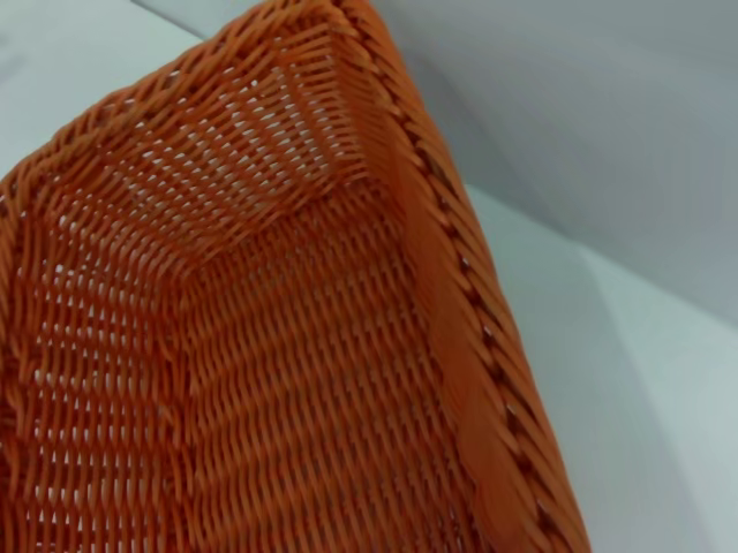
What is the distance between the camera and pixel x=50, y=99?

517 mm

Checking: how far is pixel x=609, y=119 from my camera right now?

263 mm

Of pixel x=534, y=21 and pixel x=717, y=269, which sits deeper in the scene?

pixel x=717, y=269

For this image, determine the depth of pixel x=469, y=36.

280 mm

